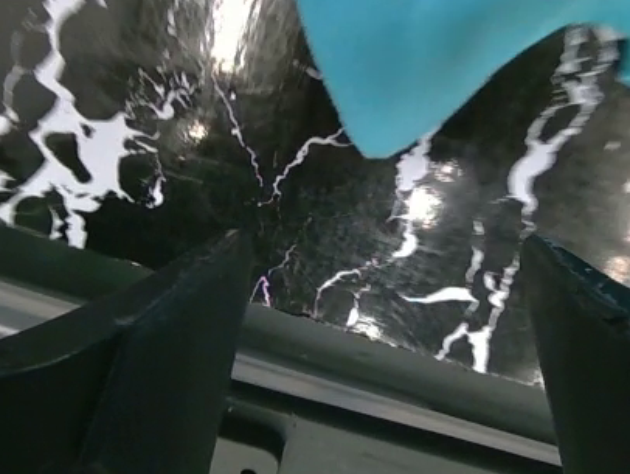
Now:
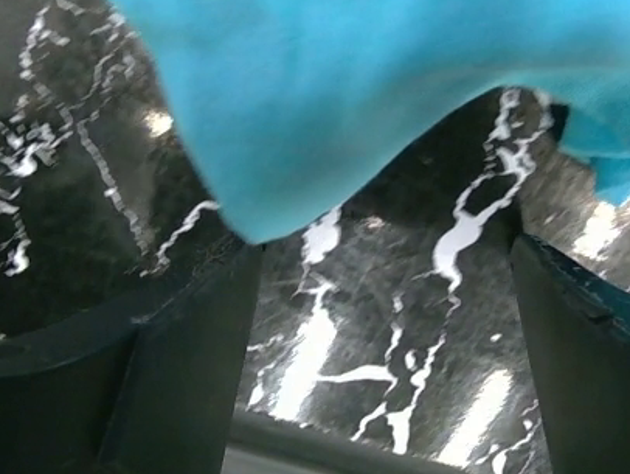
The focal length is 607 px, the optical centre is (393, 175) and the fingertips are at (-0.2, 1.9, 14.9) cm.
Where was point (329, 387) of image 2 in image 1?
[417, 308]
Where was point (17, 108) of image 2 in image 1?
[162, 59]
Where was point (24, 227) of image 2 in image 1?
[161, 166]
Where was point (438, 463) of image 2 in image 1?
[514, 382]
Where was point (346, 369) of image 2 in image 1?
[432, 290]
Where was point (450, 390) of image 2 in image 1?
[526, 311]
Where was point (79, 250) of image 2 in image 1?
[206, 185]
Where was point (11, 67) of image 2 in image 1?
[160, 25]
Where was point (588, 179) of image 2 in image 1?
out of view
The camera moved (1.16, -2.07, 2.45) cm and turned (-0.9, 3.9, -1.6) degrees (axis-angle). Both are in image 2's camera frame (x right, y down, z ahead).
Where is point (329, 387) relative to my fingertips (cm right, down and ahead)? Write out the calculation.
Same point in image 1: (417, 308)
Lens distortion: small
Without the rotation = (417, 308) rotated by (0.9, -3.9, 1.6) degrees = (372, 298)
Shift in y = 298 - 387 = -89 px
Pixels from centre = 298 - 175 = 123 px
Depth = (focal length * move down - pixels from centre * move ahead) / shift = (607 * (-2.07) - 123 * 2.45) / (-89) = (-1256.49 - 301.35) / (-89) = -1557.84 / (-89) = 17.5 cm
Right of the camera = (x - centre x) * depth / focal length = (329 - 393) * 17.5 / 607 = -1.8 cm
Down from the camera = (y - centre y) * depth / focal length = (387 - 175) * 17.5 / 607 = 6.1 cm
From the fingertips = (right, down, depth) - fingertips = (-1.8, 6.1, 17.5) - (-0.2, 1.9, 14.9) = (-1.6, 4.2, 2.6) cm
If I closed now, would that point be between the fingertips? no
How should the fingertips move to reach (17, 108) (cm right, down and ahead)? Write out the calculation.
Same point in image 1: (162, 59)
Lens distortion: small
Without the rotation = (162, 59) rotated by (0.9, -3.9, 1.6) degrees = (116, 38)
Shift in x = 116 - 17 = 99 px
Pixels from centre = 116 - 393 = -277 px
Depth = (focal length * move right - pixels from centre * move ahead) / shift = (607 * 1.16 - (-277) * 2.45) / 99 = (704.12 - (-678.65)) / 99 = 1382.77 / 99 = 14.0 cm
Right of the camera = (x - centre x) * depth / focal length = (17 - 393) * 14.0 / 607 = -8.7 cm
Down from the camera = (y - centre y) * depth / focal length = (108 - 175) * 14.0 / 607 = -1.5 cm
From the fingertips = (right, down, depth) - fingertips = (-8.7, -1.5, 14.0) - (-0.2, 1.9, 14.9) = (-8.5, -3.4, -0.9) cm
If I closed now, would that point be between the fingertips? no
